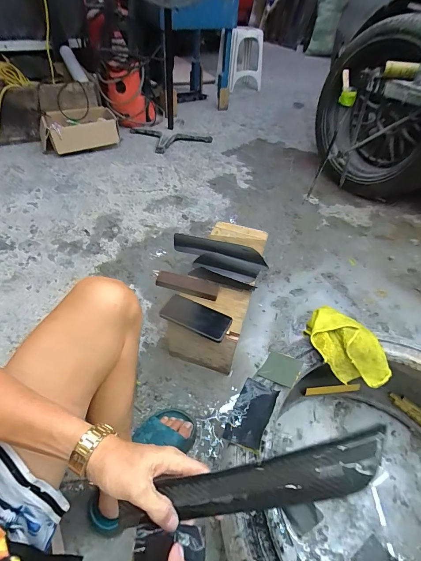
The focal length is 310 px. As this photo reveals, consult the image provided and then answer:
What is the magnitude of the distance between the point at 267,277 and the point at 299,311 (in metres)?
0.170

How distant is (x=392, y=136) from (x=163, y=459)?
60.04 inches

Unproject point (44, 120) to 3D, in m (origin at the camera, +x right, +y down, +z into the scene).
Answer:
(-0.865, -0.838, 1.599)

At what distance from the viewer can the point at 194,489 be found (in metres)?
0.318

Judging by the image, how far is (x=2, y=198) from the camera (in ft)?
4.374

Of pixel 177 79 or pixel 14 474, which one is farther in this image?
pixel 177 79

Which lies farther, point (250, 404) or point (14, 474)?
point (250, 404)

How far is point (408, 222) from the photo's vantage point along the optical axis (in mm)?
1353

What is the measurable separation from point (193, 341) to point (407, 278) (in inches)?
33.17

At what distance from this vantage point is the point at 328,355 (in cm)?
60.5

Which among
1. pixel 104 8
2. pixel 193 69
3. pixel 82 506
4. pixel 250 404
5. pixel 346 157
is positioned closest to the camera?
pixel 250 404

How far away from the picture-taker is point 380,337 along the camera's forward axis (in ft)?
2.179

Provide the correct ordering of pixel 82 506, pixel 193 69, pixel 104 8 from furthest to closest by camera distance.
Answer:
pixel 193 69 > pixel 104 8 > pixel 82 506

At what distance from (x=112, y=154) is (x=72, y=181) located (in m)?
0.332

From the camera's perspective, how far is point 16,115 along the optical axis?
5.202ft

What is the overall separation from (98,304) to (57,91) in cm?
170.5

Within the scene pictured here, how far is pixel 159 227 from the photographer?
126.6 cm

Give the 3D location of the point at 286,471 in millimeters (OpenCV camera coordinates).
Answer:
(76, 192, 308)

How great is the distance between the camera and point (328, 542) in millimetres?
600

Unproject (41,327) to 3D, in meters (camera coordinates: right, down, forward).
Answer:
(-0.230, 0.063, 0.417)

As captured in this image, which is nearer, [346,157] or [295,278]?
[295,278]

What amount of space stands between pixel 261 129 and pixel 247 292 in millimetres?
1542

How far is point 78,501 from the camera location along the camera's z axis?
625mm
